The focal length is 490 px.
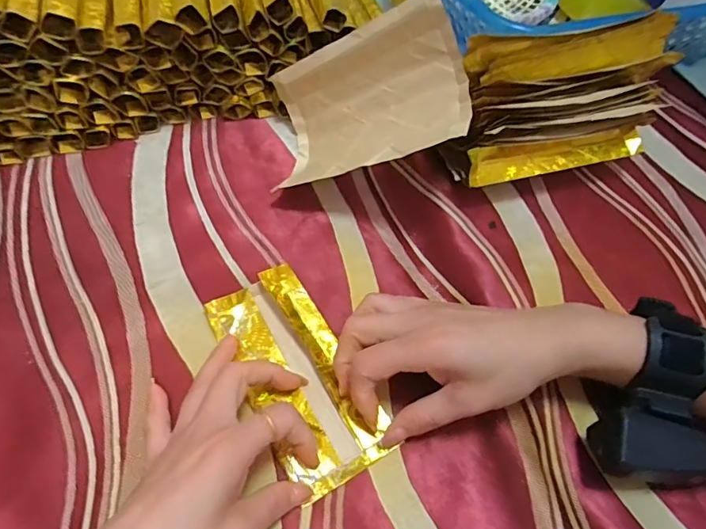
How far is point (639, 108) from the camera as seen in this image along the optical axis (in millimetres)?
368

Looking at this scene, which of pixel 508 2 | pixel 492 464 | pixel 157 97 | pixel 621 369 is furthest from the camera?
pixel 508 2

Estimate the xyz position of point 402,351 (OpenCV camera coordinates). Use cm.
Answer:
(2.9, 4.8, 26.4)

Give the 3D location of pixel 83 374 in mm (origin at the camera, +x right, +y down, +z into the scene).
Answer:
(-164, 68, 310)

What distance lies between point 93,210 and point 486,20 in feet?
1.063

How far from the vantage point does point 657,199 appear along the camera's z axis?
0.383m

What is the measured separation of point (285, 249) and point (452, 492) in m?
0.196

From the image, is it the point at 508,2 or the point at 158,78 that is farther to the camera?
the point at 508,2

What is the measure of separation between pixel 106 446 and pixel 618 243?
0.371 meters

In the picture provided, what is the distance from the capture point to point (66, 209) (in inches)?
14.90

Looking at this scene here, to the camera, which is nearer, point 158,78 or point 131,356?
point 131,356

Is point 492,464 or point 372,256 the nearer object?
point 492,464

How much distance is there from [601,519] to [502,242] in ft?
0.613

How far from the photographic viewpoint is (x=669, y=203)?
37.9 centimetres

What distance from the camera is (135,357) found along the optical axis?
0.316 meters

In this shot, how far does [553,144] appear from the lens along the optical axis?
14.38 inches

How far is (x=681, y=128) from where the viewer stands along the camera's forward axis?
432 millimetres

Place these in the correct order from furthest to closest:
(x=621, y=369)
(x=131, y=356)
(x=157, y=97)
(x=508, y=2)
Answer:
(x=508, y=2), (x=157, y=97), (x=131, y=356), (x=621, y=369)

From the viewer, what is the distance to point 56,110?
378 mm

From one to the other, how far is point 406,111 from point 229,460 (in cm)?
26.6

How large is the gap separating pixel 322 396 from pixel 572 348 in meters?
0.150

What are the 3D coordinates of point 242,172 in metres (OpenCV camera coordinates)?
(-0.086, -0.074, 0.400)

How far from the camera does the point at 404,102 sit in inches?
14.52
